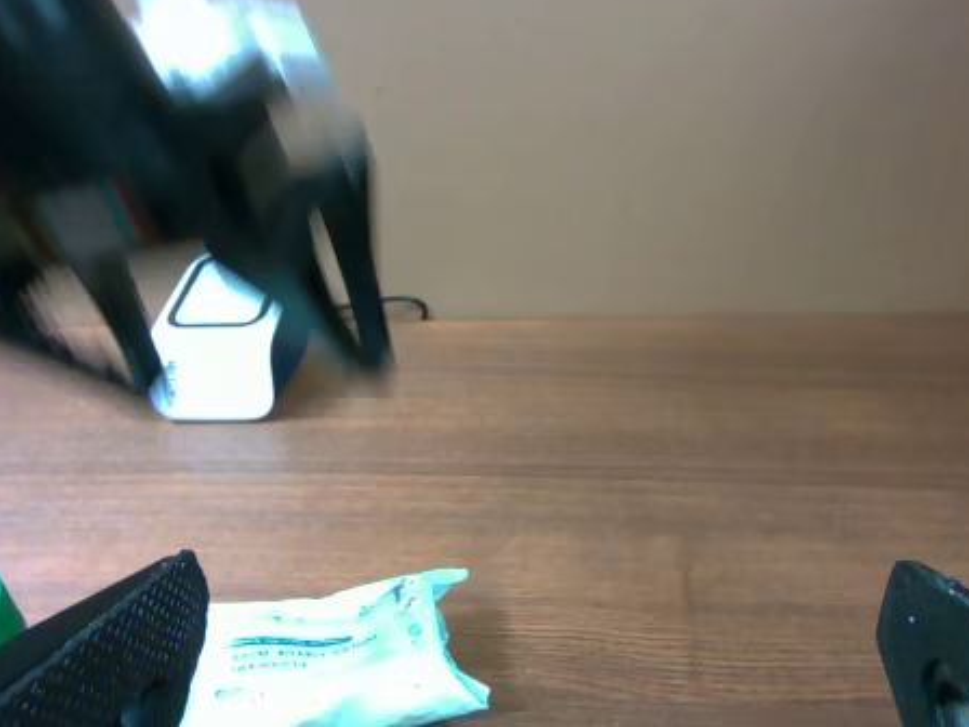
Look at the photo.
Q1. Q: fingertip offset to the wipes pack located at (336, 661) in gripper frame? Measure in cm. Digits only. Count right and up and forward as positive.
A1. [-8.1, -15.7, +12.2]

